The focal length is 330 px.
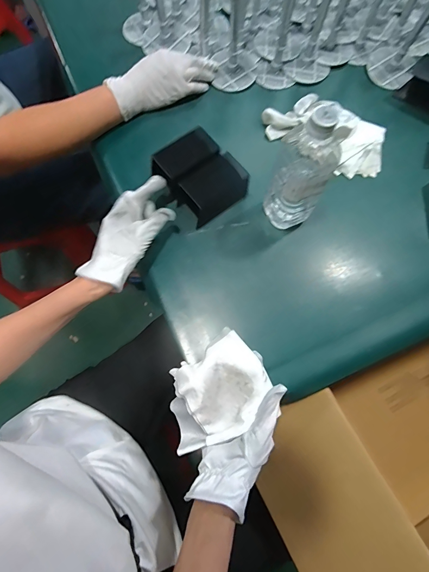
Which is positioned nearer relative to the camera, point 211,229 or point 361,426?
point 211,229

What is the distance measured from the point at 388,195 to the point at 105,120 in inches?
19.62

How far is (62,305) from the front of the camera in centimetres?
41.9

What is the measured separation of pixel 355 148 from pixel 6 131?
1.833 ft

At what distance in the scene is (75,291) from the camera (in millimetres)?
425

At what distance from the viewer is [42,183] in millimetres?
648

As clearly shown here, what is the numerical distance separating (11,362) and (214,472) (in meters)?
0.280

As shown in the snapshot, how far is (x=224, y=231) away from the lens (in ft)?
1.727

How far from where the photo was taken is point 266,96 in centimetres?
61.7

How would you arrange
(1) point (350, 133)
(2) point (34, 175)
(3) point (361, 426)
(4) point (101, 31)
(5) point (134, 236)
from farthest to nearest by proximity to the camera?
1. (3) point (361, 426)
2. (4) point (101, 31)
3. (2) point (34, 175)
4. (1) point (350, 133)
5. (5) point (134, 236)

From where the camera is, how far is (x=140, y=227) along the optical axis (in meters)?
0.451

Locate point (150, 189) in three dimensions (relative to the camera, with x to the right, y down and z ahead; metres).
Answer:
(-0.094, -0.140, 0.477)

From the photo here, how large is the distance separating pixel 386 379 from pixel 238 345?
0.573 meters

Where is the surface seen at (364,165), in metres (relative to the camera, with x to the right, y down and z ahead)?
(0.258, -0.209, 0.566)

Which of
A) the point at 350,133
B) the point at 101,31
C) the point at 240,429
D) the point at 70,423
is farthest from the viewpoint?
the point at 101,31

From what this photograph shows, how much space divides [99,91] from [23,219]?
31.0 cm

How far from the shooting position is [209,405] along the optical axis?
398 mm

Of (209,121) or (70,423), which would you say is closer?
(70,423)

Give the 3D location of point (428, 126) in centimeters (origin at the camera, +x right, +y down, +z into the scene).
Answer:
(39.5, -29.5, 60.6)

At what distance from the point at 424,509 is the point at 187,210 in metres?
0.830

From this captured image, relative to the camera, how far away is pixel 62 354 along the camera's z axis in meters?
1.190

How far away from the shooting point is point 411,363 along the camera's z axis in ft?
2.686
